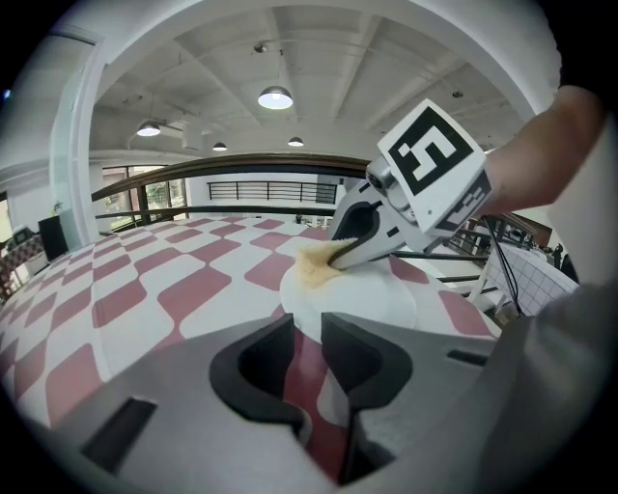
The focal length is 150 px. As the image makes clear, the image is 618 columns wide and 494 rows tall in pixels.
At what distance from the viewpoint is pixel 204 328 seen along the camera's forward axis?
0.105 meters

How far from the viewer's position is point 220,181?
5.472m

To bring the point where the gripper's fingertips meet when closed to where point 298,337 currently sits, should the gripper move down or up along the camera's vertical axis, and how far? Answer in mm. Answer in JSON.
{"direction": "down", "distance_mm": 31}

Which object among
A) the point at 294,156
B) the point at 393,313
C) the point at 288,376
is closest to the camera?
the point at 288,376

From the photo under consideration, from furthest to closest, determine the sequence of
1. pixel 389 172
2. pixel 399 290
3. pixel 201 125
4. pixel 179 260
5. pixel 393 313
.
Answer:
1. pixel 201 125
2. pixel 179 260
3. pixel 399 290
4. pixel 393 313
5. pixel 389 172

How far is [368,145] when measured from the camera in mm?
4569

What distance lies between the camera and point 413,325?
4.86 inches

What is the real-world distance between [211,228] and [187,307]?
10.98 inches

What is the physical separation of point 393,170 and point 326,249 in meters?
0.110

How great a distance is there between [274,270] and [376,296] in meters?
0.134

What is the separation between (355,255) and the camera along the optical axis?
16.1 centimetres

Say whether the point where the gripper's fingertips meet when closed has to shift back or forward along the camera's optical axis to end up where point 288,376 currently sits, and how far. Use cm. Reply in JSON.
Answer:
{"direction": "back", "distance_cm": 2.8}

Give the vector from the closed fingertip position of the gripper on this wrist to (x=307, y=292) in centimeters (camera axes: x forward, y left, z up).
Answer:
(4.8, 0.6, 0.0)

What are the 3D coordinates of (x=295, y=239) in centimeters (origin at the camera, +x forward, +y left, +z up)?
(30.6, 2.1, 1.0)

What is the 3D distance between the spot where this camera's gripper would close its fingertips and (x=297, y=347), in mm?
40

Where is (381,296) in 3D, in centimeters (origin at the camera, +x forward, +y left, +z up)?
(14.8, -8.6, -5.9)

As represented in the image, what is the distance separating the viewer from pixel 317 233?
1.150 feet

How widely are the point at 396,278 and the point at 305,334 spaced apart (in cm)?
15.0

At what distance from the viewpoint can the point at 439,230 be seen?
81 millimetres

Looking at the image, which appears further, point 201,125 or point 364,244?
point 201,125

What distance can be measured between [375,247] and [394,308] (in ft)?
0.232

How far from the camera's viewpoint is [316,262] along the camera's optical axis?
0.180 m

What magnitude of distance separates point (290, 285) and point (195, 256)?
7.04 inches

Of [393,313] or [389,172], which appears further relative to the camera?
[393,313]

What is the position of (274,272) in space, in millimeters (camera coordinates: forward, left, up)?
(195, 42, -38)

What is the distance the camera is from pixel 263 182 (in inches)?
225.75

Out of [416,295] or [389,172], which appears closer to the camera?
[389,172]
